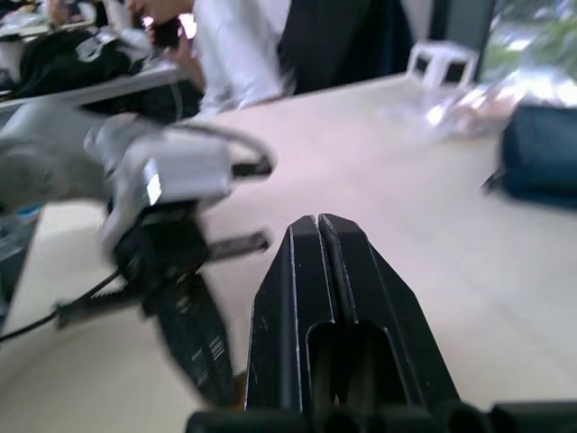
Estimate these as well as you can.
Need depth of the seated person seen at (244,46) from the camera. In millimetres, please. 921 mm
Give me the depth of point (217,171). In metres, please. 0.182 m
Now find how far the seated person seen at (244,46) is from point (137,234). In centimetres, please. 85.8 cm
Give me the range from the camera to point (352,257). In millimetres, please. 71 mm
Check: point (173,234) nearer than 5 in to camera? no
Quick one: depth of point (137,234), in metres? 0.186 m
